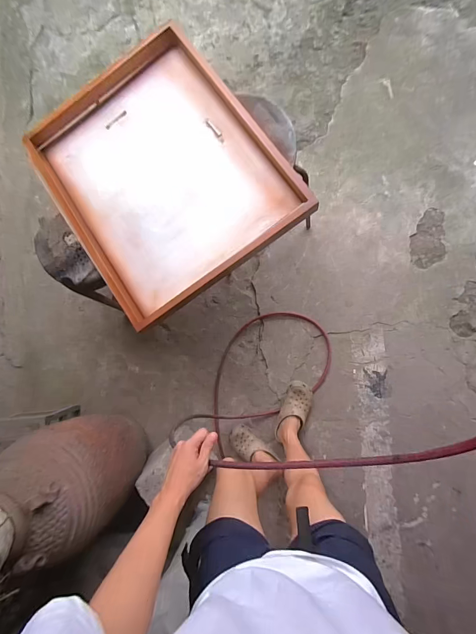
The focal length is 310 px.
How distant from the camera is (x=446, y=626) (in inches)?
44.61

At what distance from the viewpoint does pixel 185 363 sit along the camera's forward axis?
133.6cm

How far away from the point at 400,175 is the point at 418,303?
1.761ft

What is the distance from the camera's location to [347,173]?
1301mm

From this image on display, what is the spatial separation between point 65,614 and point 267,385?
105.2 cm

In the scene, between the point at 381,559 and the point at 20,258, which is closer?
the point at 381,559

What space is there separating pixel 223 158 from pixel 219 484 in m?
0.882

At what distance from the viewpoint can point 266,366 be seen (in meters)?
1.304

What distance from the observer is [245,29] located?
144.2 cm

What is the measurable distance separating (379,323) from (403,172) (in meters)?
0.641

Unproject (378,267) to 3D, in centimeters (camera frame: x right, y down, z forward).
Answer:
(56.6, -20.2, 126.5)

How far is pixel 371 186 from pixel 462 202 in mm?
350

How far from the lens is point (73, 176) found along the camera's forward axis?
101.2 centimetres

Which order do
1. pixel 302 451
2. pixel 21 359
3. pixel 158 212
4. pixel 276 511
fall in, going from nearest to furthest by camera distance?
pixel 158 212 → pixel 302 451 → pixel 276 511 → pixel 21 359

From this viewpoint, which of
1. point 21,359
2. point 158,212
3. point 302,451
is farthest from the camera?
point 21,359

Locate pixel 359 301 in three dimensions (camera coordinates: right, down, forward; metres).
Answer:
(0.492, -0.061, 1.264)

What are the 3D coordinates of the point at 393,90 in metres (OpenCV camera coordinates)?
(0.652, -0.947, 1.308)

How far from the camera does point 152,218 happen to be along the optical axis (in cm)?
94.8

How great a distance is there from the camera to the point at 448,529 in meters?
1.175

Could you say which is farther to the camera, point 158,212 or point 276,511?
point 276,511

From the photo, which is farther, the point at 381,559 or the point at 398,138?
the point at 398,138

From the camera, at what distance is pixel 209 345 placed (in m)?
1.321

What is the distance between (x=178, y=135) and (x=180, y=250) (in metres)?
0.362
